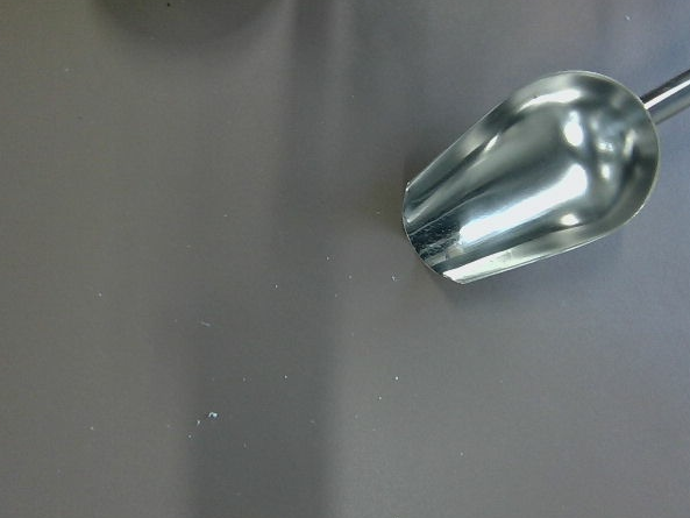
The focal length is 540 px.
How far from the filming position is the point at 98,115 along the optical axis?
0.36 m

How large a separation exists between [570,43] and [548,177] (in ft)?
0.32

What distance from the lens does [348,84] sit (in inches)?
13.76

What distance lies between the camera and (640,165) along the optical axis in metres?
0.30

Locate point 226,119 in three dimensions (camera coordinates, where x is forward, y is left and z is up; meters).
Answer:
(0.353, 0.078, 0.092)

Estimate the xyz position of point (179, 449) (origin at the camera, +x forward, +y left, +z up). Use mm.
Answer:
(346, 105, -121)

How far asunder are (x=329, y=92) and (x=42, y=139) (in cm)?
19.3

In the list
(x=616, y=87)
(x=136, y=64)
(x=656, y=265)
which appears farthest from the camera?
(x=136, y=64)

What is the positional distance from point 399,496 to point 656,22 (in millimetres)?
343

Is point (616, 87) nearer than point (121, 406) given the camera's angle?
Yes

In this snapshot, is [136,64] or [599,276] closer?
[599,276]

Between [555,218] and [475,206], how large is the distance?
0.05 m

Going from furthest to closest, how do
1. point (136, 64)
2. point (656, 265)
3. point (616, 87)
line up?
1. point (136, 64)
2. point (656, 265)
3. point (616, 87)

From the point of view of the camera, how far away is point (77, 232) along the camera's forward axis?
0.35 meters

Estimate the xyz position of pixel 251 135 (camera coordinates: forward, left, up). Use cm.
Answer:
(35.1, 6.1, 8.1)

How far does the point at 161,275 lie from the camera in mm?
351

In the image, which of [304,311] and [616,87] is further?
[304,311]

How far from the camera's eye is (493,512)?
33.3cm

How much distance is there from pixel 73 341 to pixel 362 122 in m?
0.23

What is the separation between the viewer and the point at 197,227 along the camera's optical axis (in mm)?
351

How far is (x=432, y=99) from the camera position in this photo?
0.35m

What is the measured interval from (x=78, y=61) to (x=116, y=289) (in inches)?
6.10

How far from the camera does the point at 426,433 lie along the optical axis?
1.107 ft
